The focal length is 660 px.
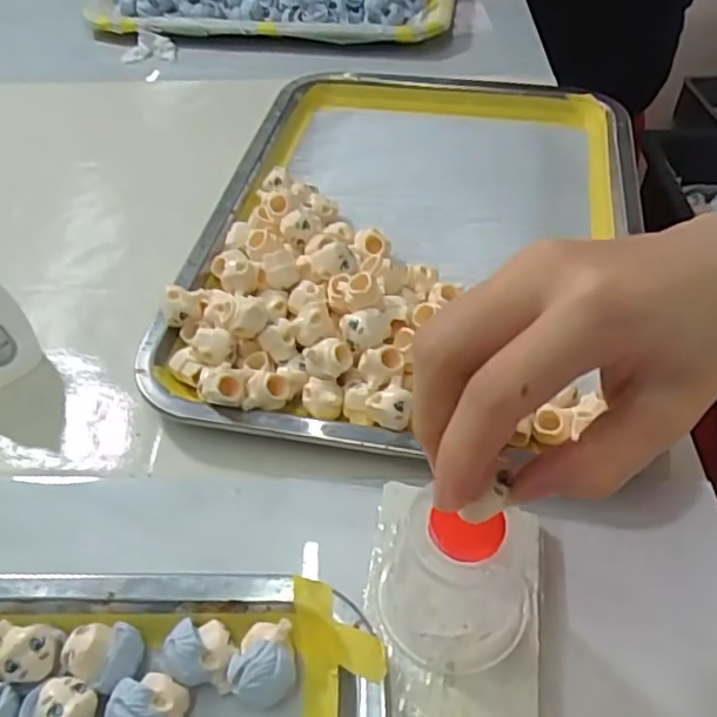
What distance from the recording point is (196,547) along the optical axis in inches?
11.73

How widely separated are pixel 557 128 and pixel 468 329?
0.378m

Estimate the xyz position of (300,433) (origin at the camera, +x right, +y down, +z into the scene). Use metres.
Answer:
(-0.028, 0.035, 0.314)

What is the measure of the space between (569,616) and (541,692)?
0.032 m

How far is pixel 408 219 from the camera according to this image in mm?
437

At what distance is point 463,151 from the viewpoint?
47.6cm

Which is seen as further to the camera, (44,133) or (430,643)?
(44,133)

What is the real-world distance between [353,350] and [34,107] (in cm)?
53.5

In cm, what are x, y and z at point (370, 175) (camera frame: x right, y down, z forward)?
(0.9, -12.9, 46.8)

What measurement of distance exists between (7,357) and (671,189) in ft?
2.239

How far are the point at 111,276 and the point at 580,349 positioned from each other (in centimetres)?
35.4

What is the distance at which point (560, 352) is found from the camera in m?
0.174

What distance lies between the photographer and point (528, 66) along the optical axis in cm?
62.0

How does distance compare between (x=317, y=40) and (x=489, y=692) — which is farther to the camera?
(x=317, y=40)

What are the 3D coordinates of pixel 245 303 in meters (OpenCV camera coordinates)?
(-0.058, -0.028, 0.338)

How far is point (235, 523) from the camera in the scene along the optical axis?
0.304 metres

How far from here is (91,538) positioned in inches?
11.79

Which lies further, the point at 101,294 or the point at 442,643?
the point at 101,294

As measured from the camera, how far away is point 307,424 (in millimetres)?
319

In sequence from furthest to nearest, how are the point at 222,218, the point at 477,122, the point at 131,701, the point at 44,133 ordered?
the point at 44,133 > the point at 477,122 > the point at 222,218 > the point at 131,701

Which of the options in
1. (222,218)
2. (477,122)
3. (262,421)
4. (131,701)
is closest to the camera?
(131,701)

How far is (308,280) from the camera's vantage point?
0.361 m

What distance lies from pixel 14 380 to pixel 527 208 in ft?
1.082
